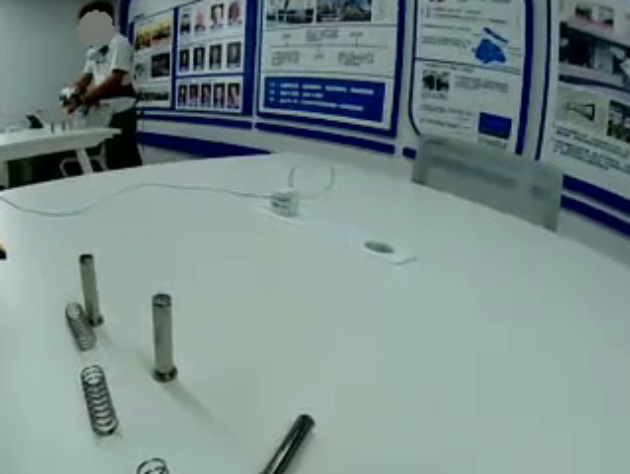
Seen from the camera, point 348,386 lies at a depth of 10.5 inches.
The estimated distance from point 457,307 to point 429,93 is 80.4 inches.
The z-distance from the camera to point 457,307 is 16.3 inches.
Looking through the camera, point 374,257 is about 20.3 inches away.
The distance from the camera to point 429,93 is 86.2 inches.
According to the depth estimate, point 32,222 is 20.3 inches from the camera.
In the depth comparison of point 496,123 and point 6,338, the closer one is point 6,338.
